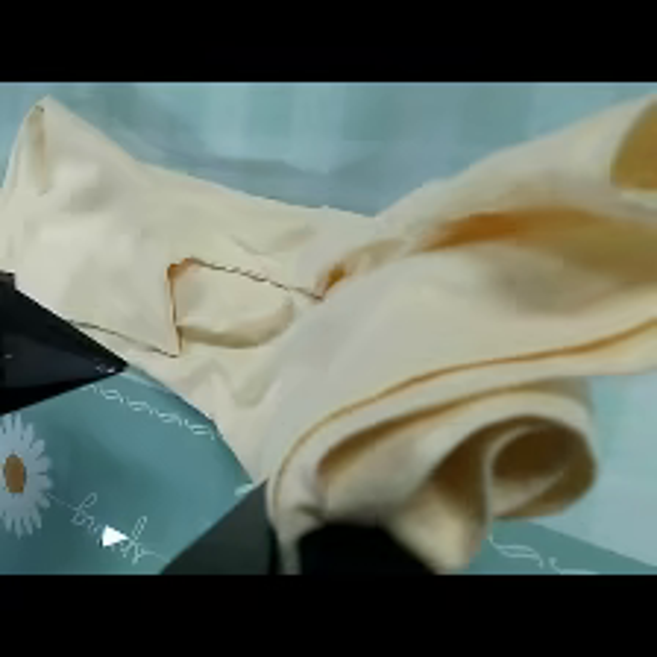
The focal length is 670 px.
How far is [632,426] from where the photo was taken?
0.33m

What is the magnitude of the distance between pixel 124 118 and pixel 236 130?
0.12 meters

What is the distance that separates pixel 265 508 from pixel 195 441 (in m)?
0.36

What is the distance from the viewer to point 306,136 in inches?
17.10

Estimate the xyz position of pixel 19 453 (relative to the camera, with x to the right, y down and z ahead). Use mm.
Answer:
(-261, 86, 659)

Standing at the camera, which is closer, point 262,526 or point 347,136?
point 262,526

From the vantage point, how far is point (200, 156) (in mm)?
491

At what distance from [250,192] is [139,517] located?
0.28 m

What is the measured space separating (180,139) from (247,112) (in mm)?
66

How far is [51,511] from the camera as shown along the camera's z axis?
2.077 ft

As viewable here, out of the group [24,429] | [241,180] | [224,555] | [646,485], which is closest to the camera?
[224,555]

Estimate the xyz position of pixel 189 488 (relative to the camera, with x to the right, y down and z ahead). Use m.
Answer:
(-0.075, 0.096, 0.522)

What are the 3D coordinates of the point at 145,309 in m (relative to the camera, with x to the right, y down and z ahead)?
(-0.090, -0.036, 0.431)

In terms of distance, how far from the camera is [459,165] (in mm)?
374

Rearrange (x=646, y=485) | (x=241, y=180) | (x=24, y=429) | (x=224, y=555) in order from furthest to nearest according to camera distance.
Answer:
1. (x=24, y=429)
2. (x=241, y=180)
3. (x=646, y=485)
4. (x=224, y=555)

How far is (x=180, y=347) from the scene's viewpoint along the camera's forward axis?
421 millimetres

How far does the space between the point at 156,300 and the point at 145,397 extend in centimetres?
14.3

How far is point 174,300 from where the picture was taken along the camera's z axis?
0.42 metres

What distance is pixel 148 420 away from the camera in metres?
0.55

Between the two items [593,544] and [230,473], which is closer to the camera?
[593,544]

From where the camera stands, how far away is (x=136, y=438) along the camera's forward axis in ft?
1.83

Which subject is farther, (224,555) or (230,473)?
(230,473)

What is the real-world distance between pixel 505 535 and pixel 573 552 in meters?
0.04
